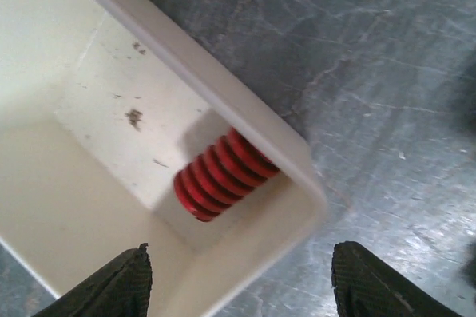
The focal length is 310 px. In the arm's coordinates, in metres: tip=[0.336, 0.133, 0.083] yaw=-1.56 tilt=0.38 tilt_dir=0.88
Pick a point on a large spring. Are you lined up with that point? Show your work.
Large spring: pixel (230, 168)
Where the gripper would land: (268, 201)
Error right in the picture: about -0.014 m
Error up in the picture: about 0.019 m
Picture right, in the arm's axes = (cos(yaw), sin(yaw)) = (cos(-1.56), sin(-1.56)) = (0.011, -1.000)
Picture up, in the arm's axes = (-sin(yaw), cos(yaw)) = (1.000, 0.011)
Move = error right * picture right + error up * picture up = -0.014 * (0.011, -1.000) + 0.019 * (1.000, 0.011) = (0.019, 0.014) m
Target = tip + move = (0.336, 0.133) + (0.019, 0.014) = (0.355, 0.147) m
Distance to move = sqrt(0.019^2 + 0.014^2) = 0.024 m
Lined up (within 0.02 m)? 0.024 >= 0.02, so no
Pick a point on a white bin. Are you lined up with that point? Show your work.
White bin: pixel (76, 184)
Where the gripper would land: (268, 201)
Error right in the picture: about -0.100 m
Error up in the picture: about 0.004 m
Picture right, in the arm's axes = (cos(yaw), sin(yaw)) = (cos(-1.56), sin(-1.56)) = (0.011, -1.000)
Picture up, in the arm's axes = (-sin(yaw), cos(yaw)) = (1.000, 0.011)
Move = error right * picture right + error up * picture up = -0.100 * (0.011, -1.000) + 0.004 * (1.000, 0.011) = (0.003, 0.100) m
Target = tip + move = (0.336, 0.133) + (0.003, 0.100) = (0.339, 0.233) m
Distance to move = sqrt(0.003^2 + 0.100^2) = 0.100 m
Lined up (within 0.02 m)? 0.100 >= 0.02, so no
